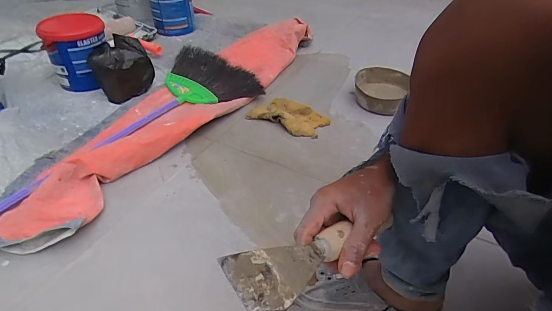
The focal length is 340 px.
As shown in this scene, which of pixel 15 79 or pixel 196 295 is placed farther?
pixel 15 79

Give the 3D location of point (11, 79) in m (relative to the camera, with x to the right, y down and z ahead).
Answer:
(-0.819, -0.236, 1.053)

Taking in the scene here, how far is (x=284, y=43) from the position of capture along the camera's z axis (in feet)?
4.239

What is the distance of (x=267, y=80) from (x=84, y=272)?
0.758 meters

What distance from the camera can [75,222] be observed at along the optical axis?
604mm

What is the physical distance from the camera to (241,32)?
56.85 inches

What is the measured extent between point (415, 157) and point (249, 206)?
451mm

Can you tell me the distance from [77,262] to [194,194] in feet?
0.808

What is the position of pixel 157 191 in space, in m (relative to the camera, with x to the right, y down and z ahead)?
(-0.261, 0.079, 0.746)

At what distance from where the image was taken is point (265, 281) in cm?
28.5

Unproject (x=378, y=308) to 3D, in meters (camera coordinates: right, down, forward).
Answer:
(0.153, 0.228, 0.508)

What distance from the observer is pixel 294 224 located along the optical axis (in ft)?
2.215

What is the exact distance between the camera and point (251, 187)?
76.1cm

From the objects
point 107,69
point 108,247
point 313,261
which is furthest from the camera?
point 107,69

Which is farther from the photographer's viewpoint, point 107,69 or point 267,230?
point 107,69

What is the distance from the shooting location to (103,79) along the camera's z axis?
3.163ft

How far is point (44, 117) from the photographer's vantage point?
902 millimetres

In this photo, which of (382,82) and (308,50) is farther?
(308,50)

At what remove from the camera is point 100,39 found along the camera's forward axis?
1.018 metres

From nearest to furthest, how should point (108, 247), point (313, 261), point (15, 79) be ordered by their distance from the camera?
point (313, 261)
point (108, 247)
point (15, 79)

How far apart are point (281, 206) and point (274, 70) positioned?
628 mm

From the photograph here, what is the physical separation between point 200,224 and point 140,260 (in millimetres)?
128

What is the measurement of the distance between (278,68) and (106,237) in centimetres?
79.8
